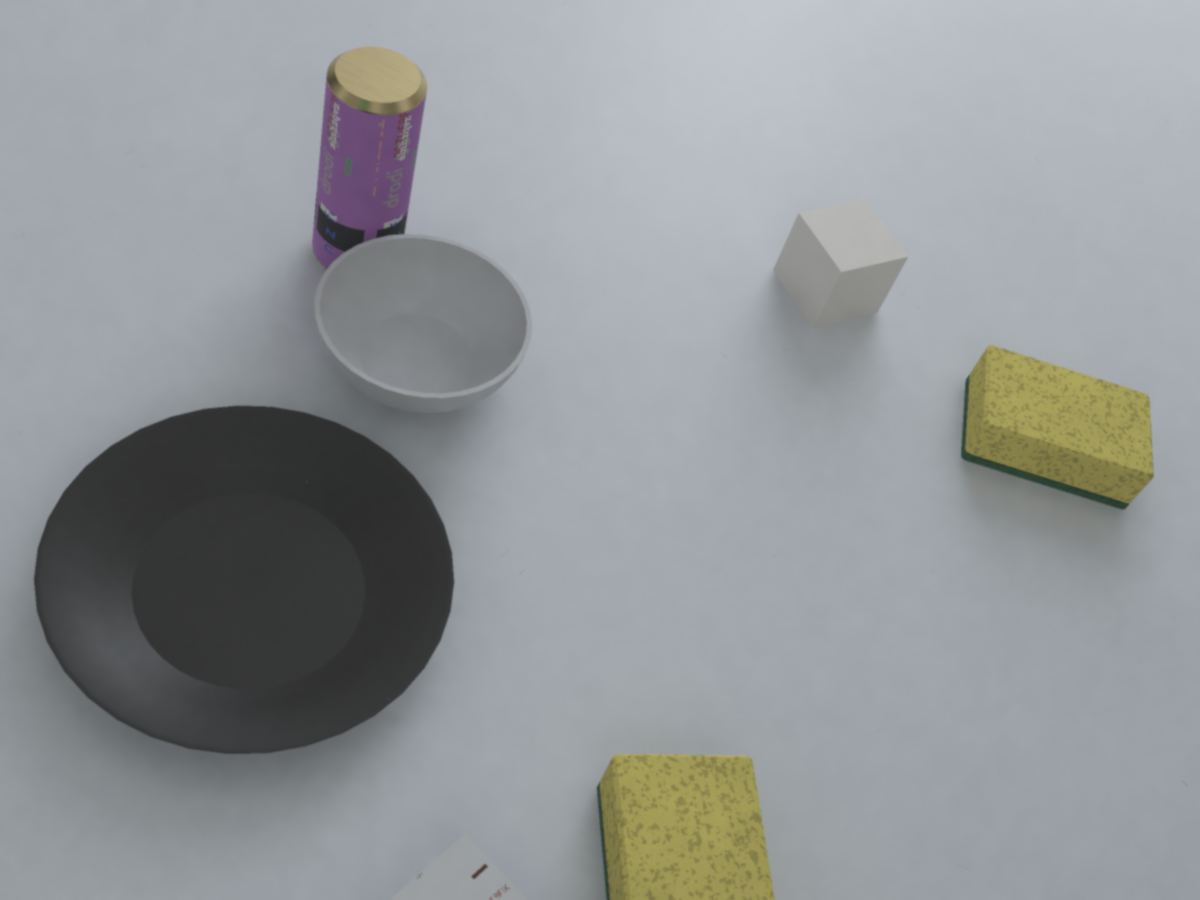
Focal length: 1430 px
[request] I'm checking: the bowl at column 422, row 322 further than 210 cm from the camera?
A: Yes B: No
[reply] B
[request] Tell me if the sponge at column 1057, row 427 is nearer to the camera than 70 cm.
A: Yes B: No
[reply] B
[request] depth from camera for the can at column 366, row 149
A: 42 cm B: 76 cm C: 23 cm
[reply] B
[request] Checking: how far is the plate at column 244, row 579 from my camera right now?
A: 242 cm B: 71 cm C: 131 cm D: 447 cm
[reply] B
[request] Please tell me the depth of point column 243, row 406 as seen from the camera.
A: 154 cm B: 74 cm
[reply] B
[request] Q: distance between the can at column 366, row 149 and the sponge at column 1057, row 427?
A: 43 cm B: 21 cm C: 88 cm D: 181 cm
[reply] A
